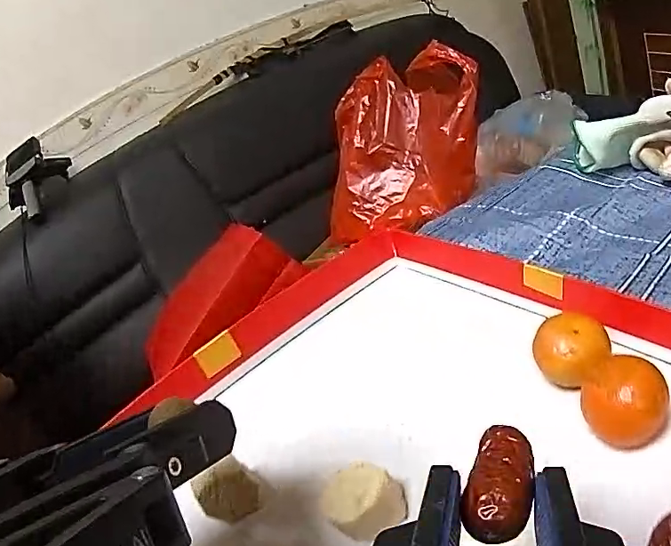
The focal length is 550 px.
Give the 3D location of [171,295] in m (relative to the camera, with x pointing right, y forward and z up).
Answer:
(-0.296, 0.945, -0.033)

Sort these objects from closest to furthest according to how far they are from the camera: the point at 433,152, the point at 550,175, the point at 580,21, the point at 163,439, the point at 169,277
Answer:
1. the point at 163,439
2. the point at 550,175
3. the point at 433,152
4. the point at 169,277
5. the point at 580,21

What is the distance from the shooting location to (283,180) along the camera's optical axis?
3.517 ft

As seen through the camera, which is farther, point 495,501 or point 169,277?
point 169,277

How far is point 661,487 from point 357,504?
0.100 metres

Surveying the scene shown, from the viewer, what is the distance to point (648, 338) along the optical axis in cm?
19.1

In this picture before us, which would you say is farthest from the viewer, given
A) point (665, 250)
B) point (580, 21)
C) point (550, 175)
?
point (580, 21)

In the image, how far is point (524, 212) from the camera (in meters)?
0.333

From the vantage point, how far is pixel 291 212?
108.4 centimetres

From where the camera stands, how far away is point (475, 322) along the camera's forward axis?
24.5 centimetres

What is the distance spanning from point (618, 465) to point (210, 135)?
0.995 m

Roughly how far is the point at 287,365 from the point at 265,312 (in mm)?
32

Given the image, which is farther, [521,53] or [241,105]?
[521,53]

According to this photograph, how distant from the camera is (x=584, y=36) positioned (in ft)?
4.199

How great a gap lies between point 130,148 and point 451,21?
0.788 metres

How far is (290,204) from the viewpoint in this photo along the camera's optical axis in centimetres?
108.2

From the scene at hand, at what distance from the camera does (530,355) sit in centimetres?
21.1

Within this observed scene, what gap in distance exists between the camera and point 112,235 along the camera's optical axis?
924mm

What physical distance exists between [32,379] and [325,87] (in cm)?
79.2

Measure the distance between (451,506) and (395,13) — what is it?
140.5 cm

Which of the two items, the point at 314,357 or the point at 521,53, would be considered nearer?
the point at 314,357

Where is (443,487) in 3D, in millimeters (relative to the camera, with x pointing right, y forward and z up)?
(20, 99, -41)

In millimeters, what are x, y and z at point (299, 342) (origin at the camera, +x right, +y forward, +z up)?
(-20, 287, -36)
